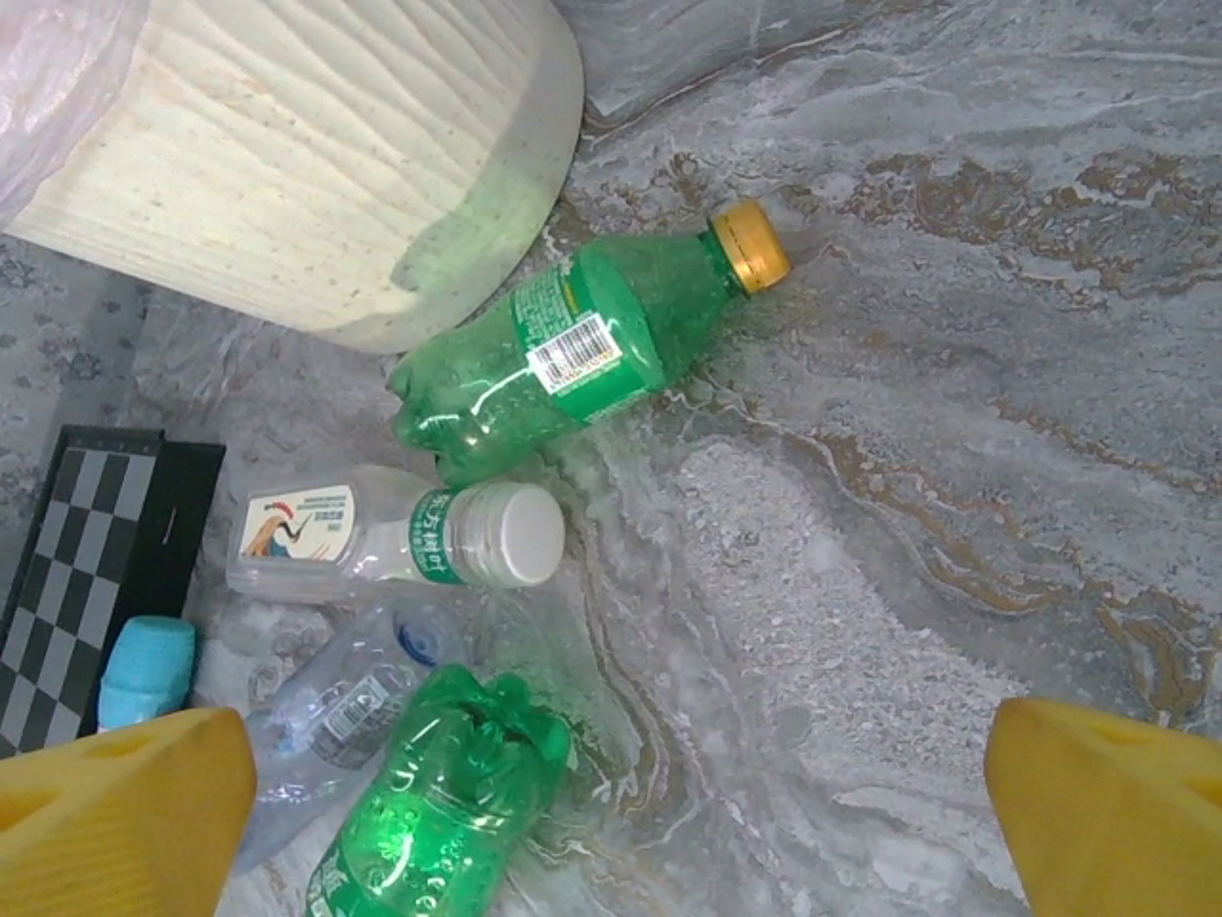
Q: From this camera angle, which side of the white cap seen at [516, 520] should you search to find the white-capped bottle seen at [316, 535]: left or right?
A: left
Q: Say someone nudges the checkerboard seen at [117, 533] straight away from the middle of the picture. Would it slide right or left?
A: left
Q: Shove the white cap seen at [516, 520] toward the white-capped bottle seen at [316, 535]: does it go right or left in this picture?
A: left
